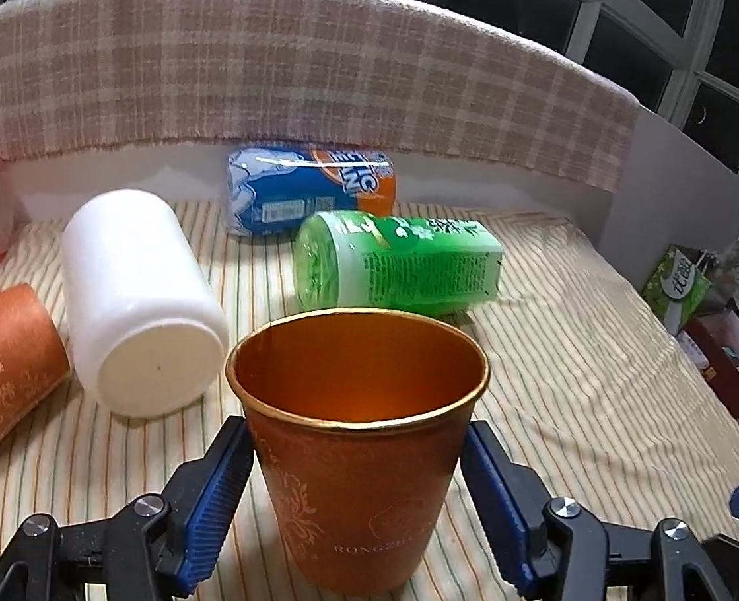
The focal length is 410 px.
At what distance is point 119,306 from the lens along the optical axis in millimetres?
135

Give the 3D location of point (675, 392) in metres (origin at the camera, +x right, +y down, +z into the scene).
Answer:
(0.269, 0.074, 0.272)

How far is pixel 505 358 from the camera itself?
259 millimetres

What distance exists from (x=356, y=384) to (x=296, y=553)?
67mm

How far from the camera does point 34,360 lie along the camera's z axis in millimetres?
133

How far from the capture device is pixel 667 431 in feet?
0.775

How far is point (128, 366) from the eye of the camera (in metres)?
0.141

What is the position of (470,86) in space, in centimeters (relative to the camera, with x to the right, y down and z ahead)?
(9.4, -19.6, 32.7)

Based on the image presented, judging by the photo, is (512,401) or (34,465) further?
(512,401)

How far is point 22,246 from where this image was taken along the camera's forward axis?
0.234 meters

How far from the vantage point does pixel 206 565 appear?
0.229ft

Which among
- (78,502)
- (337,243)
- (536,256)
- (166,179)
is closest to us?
(78,502)

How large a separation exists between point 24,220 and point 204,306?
0.263 m

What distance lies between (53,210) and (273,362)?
28.9 cm

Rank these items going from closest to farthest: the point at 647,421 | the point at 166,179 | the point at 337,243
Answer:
the point at 337,243 → the point at 647,421 → the point at 166,179

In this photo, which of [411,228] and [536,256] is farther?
[536,256]

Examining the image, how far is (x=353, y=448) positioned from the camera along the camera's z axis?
3.39 inches

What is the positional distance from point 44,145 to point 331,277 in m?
0.259

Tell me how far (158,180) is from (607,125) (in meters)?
0.480

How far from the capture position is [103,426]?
15.7 centimetres

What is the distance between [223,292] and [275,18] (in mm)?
205

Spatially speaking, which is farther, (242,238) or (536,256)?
(536,256)

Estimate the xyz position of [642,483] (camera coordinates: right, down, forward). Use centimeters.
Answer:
(17.7, 11.3, 19.6)
